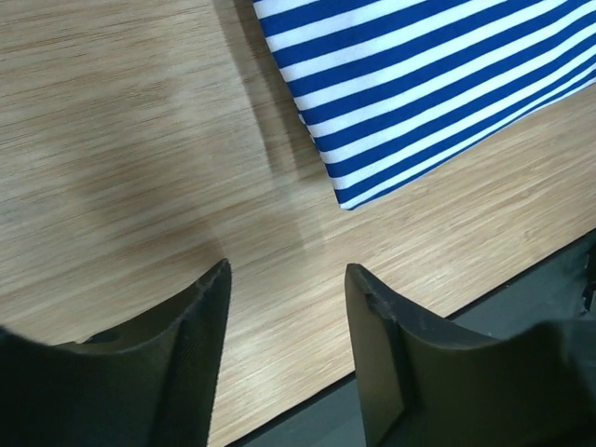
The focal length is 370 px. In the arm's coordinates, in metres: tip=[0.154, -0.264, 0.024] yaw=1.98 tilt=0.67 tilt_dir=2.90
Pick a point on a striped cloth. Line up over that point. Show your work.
Striped cloth: at (400, 84)
Spot straight below the gripper: (276, 255)
Offset right in the picture ≈ 0.036 m
Offset up in the picture ≈ 0.071 m
Picture right, in the arm's axes = (cos(yaw), sin(yaw)) = (cos(1.98), sin(1.98)) = (-0.398, 0.917)
Picture up, in the arm's axes = (-sin(yaw), cos(yaw)) = (-0.917, -0.398)
Move = offset right * picture right + offset up * picture up = 0.036 * (-0.398, 0.917) + 0.071 * (-0.917, -0.398) = (-0.079, 0.005) m
Goal = tip + move = (0.154, -0.264) + (-0.079, 0.005) = (0.075, -0.259) m
Length of the move = sqrt((-0.079)^2 + 0.005^2) = 0.079 m
Lined up already (within 0.02 m)? 0.079 >= 0.02, so no
